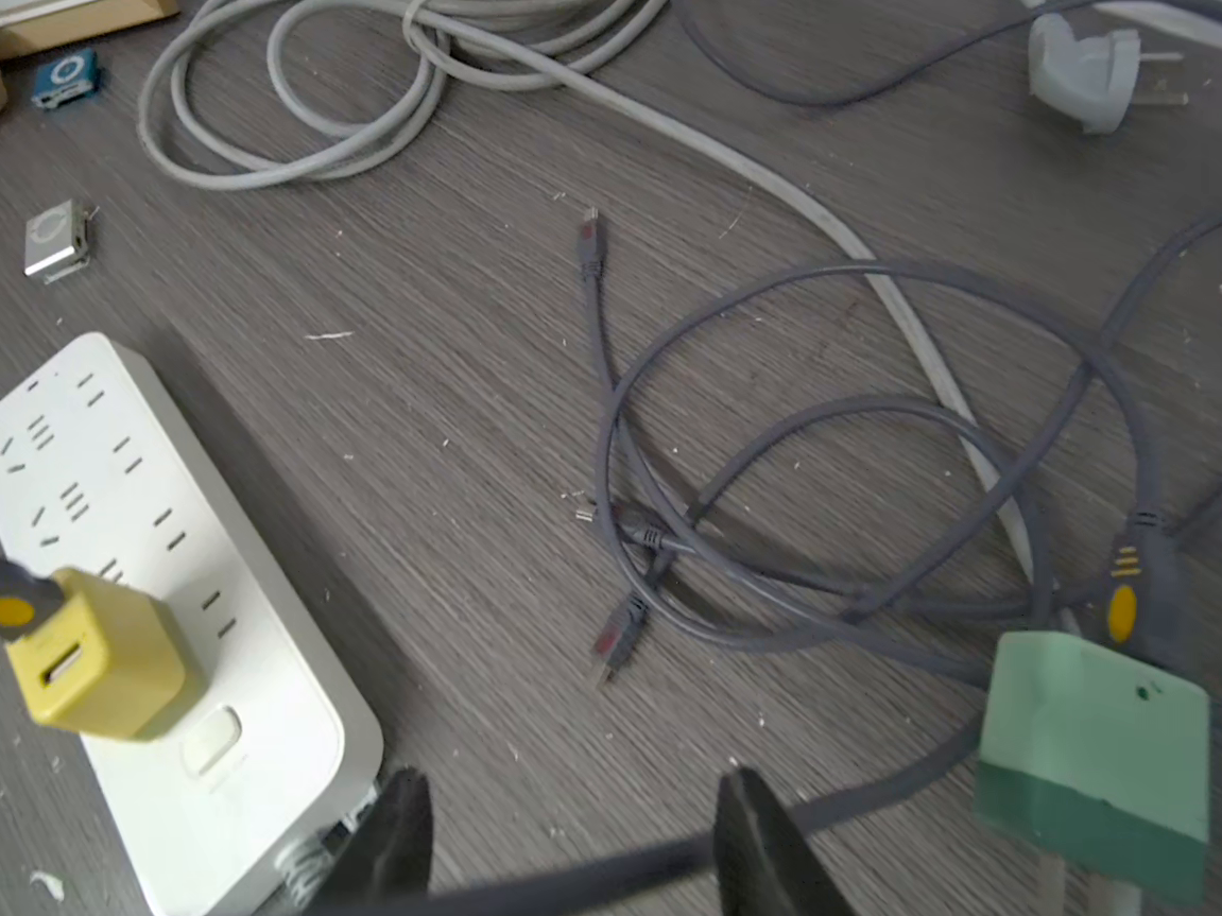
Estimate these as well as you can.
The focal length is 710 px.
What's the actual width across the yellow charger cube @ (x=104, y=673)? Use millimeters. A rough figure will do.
47
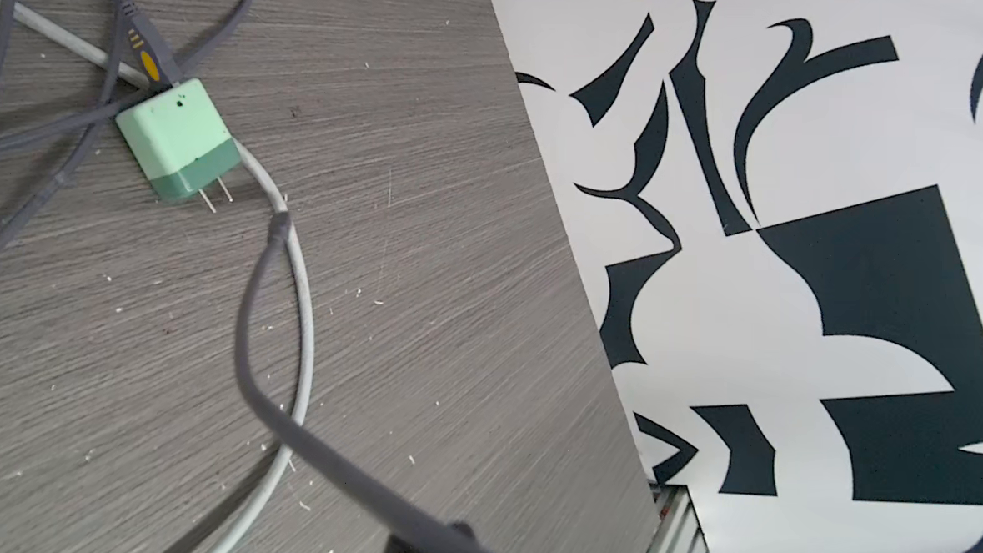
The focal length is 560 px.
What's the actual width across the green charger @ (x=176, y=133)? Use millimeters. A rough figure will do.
44
